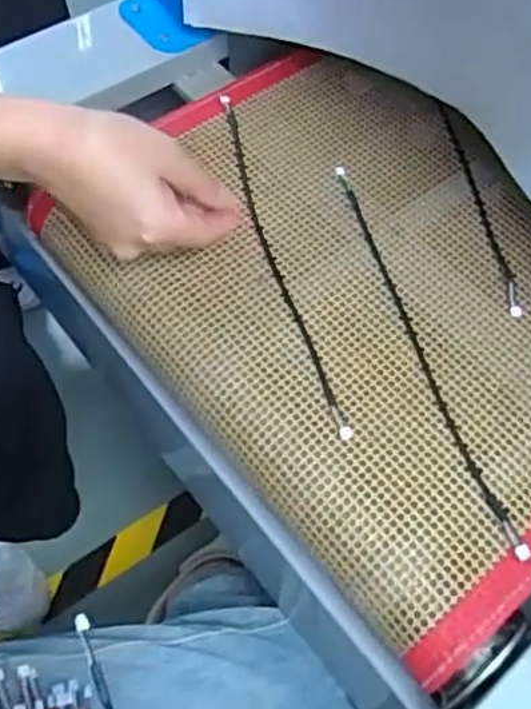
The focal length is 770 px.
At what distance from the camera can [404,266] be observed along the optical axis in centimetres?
51.4

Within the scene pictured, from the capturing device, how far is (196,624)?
0.56m

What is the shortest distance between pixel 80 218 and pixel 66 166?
0.03 metres

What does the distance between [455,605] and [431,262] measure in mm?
219

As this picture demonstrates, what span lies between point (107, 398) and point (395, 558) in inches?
28.30

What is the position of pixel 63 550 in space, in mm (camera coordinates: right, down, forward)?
(-250, 241, 996)

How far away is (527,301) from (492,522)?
6.09 inches

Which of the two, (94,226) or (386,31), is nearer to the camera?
(94,226)

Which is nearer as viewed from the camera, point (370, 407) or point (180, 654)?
point (370, 407)

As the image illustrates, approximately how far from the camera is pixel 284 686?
0.52 meters

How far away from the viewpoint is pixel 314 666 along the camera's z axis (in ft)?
1.79

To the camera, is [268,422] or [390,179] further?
[390,179]

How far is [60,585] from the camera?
0.97m

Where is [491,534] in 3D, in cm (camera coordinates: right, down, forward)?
(12.1, 9.6, 42.3)

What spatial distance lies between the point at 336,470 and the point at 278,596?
176 millimetres

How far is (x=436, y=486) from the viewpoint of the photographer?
0.44 meters

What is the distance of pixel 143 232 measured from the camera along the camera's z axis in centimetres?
42.9

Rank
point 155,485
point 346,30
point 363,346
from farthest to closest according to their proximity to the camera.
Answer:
1. point 155,485
2. point 346,30
3. point 363,346

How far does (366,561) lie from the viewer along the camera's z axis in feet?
1.38

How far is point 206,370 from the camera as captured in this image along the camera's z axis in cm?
47.8

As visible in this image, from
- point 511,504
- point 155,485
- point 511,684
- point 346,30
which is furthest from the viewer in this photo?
point 155,485

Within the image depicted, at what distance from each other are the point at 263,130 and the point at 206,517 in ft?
1.91

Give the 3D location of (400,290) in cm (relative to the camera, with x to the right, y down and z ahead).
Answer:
(8.9, -4.2, 50.3)
